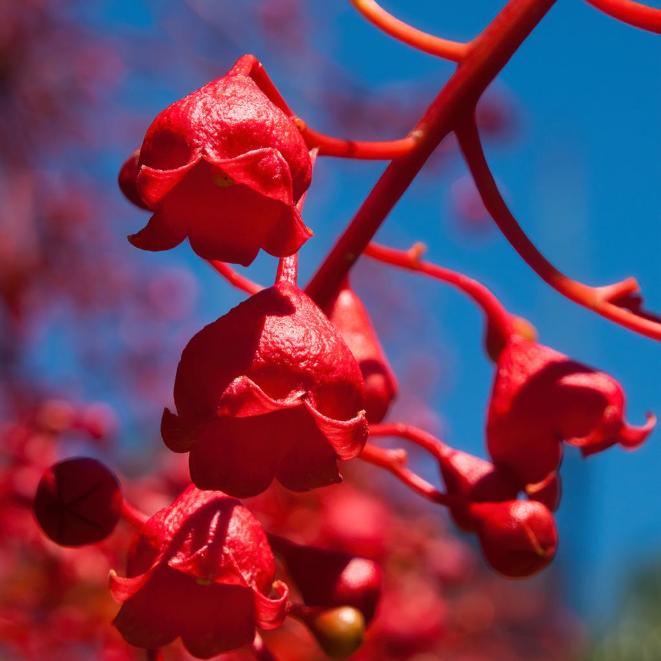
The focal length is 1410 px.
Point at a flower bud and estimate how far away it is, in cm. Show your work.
Pixel: (365, 352)
Edge pixels: (341, 288), (386, 412)
Span in pixels = √((386 - 341)² + (412 - 288)²) = 132 px
Actual span ≈ 1.4 cm
Depth = focal length · actual span / span in pixels = 1410 · 1.4 / 132 = 15.0 cm
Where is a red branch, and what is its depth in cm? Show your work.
Pixel: (448, 277)
Edge pixels: (370, 243), (510, 317)
Span in pixels = √((510 - 370)² + (317 - 243)²) = 158 px
Actual span ≈ 1.8 cm
Depth = focal length · actual span / span in pixels = 1410 · 1.8 / 158 = 16.1 cm
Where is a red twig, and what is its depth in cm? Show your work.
Pixel: (317, 137)
Edge pixels: (234, 70), (394, 158)
Span in pixels = √((394 - 234)² + (158 - 70)²) = 183 px
Actual span ≈ 1.7 cm
Depth = focal length · actual span / span in pixels = 1410 · 1.7 / 183 = 13.1 cm
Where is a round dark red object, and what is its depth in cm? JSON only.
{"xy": [78, 501], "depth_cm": 13.5}
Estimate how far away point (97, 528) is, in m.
0.134
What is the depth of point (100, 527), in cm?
13.4
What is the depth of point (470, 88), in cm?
13.0
